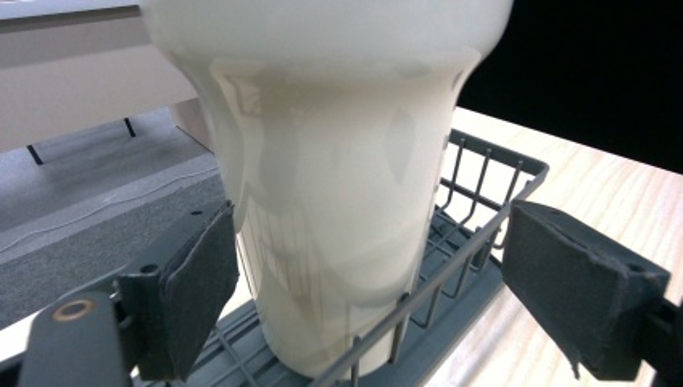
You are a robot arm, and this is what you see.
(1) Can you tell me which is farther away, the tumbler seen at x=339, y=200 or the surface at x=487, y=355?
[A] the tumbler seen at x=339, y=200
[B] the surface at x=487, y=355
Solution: B
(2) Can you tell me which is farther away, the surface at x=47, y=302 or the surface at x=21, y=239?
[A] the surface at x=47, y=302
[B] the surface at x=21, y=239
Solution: B
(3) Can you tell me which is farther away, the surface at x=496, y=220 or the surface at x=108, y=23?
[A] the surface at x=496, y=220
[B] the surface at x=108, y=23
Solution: B
